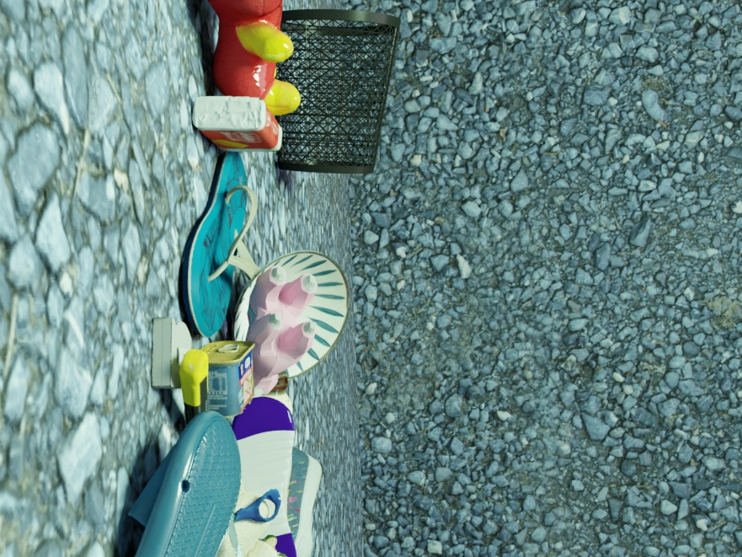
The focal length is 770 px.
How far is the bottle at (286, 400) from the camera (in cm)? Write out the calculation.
Edge pixels: (273, 390), (286, 494)
Actual size across the line of sight ≈ 13.1 cm
Size in the image = √((286 - 273)² + (494 - 390)²) = 105 px
Distance = focal length × actual size / size in the image = 770 × 13.1 / 105 = 96.1 cm
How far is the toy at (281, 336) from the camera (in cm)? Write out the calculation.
Edge pixels: (278, 264), (269, 392)
Actual size across the line of sight ≈ 14.6 cm
Size in the image = √((278 - 269)² + (392 - 264)²) = 128 px
Distance = focal length × actual size / size in the image = 770 × 14.6 / 128 = 87.8 cm
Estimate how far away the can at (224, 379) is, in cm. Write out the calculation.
Edge pixels: (228, 340), (228, 417)
Actual size across the line of sight ≈ 7.9 cm
Size in the image = 417 - 340 = 77 px
Distance = focal length × actual size / size in the image = 770 × 7.9 / 77 = 79.0 cm
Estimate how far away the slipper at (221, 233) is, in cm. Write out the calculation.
Edge pixels: (239, 152), (193, 330)
Actual size across the line of sight ≈ 20.3 cm
Size in the image = √((239 - 193)² + (330 - 152)²) = 184 px
Distance = focal length × actual size / size in the image = 770 × 20.3 / 184 = 85.0 cm
